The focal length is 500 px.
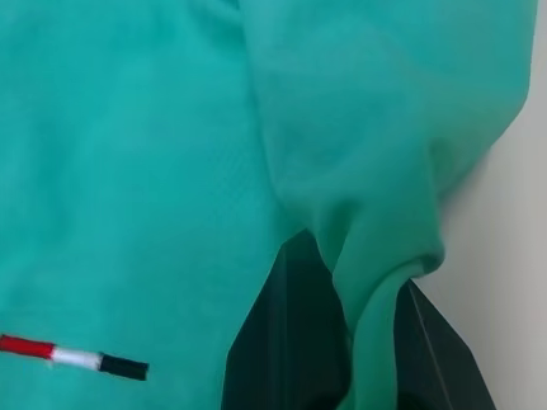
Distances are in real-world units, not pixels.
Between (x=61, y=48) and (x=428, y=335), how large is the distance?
0.376ft

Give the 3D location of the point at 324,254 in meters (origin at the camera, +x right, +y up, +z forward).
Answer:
(0.007, -0.007, 0.072)

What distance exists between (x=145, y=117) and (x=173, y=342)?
52 millimetres

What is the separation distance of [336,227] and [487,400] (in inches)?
1.17

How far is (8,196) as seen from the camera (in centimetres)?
11.9

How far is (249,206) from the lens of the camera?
0.331 feet

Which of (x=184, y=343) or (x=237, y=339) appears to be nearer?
(x=237, y=339)

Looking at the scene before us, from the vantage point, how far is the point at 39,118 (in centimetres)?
12.4

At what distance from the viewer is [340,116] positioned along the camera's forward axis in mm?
84

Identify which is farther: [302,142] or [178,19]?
[178,19]

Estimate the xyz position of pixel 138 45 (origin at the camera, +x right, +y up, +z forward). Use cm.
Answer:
(-3.3, 4.0, 12.4)

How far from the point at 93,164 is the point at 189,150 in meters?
0.03

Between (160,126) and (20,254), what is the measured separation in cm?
4.3

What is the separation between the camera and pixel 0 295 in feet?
0.36

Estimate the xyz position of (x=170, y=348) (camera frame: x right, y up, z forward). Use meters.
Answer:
(-0.020, -0.028, 0.098)

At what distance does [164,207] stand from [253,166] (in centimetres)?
2.3

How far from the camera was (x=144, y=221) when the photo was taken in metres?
0.11

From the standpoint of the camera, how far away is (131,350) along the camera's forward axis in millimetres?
100

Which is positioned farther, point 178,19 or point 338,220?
point 178,19

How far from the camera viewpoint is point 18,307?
10.9 centimetres

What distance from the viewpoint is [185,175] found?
0.358ft

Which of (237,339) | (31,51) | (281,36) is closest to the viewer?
(237,339)

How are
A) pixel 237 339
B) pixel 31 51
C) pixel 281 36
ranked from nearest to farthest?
pixel 237 339 < pixel 281 36 < pixel 31 51
